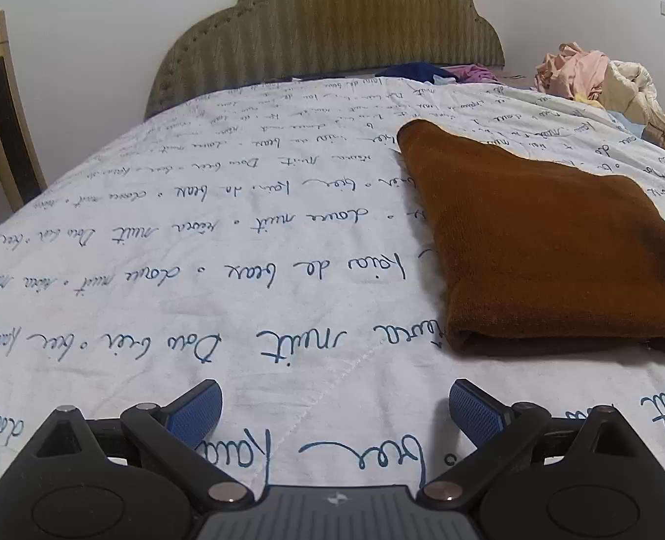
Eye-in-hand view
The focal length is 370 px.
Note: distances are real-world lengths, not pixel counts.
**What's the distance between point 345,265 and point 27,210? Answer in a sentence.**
The vector from point 345,265 to point 27,210 has a length of 40.2 centimetres.

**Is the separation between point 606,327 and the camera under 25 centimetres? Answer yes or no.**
yes

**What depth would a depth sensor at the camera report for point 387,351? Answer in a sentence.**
Along the camera's viewing axis, point 387,351 is 17.6 centimetres out.

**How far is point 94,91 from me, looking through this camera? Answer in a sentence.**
From the viewpoint of this photo, point 94,91 is 91.9 centimetres away.

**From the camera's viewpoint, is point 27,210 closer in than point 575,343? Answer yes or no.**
no

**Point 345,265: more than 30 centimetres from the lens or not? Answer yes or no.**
no

